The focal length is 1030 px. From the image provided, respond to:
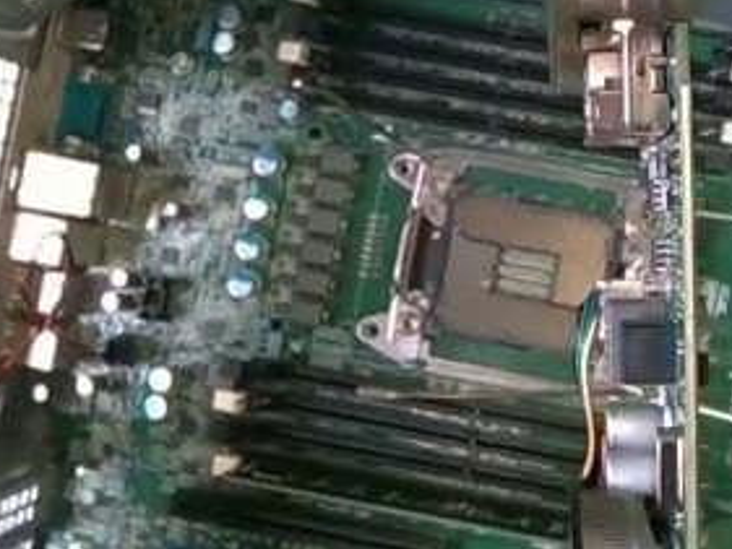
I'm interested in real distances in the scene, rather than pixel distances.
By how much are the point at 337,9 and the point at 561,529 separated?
0.187 m

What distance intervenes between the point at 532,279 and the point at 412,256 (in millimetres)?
41

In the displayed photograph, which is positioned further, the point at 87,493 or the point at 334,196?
the point at 87,493

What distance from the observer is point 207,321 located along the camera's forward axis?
36.4 centimetres

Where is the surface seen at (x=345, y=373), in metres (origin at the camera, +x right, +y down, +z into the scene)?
(-0.006, 0.033, 0.352)

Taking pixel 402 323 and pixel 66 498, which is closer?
pixel 402 323

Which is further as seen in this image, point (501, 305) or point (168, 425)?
point (168, 425)

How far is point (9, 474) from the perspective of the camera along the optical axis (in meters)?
0.342

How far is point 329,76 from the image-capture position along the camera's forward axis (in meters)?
0.352

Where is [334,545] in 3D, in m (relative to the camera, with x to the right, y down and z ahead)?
(-0.009, 0.089, 0.351)

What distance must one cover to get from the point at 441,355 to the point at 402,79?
0.309 feet

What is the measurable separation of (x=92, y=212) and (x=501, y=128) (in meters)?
0.135

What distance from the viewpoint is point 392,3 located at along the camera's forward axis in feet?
1.150

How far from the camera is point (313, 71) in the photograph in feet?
1.156

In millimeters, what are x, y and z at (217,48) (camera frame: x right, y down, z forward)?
(-49, -77, 357)

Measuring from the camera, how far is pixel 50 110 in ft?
1.167

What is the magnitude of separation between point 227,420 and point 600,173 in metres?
0.148

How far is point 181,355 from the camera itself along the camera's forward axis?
1.201ft

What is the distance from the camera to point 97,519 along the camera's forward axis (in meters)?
0.372

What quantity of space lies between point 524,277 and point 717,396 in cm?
7.6

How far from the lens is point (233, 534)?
36.3cm
